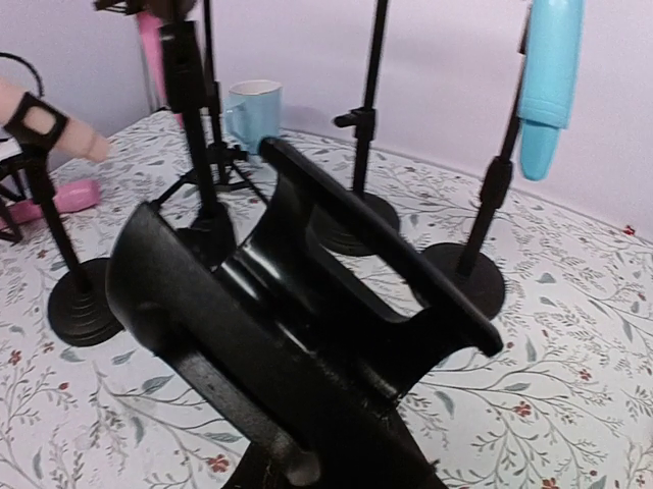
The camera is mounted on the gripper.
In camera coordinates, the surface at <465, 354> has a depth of 11 inches.
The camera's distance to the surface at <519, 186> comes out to 22 inches.
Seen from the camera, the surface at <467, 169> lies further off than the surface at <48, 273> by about 10 inches.
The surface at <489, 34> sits 17 inches from the camera.
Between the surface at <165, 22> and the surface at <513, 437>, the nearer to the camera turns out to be the surface at <165, 22>.
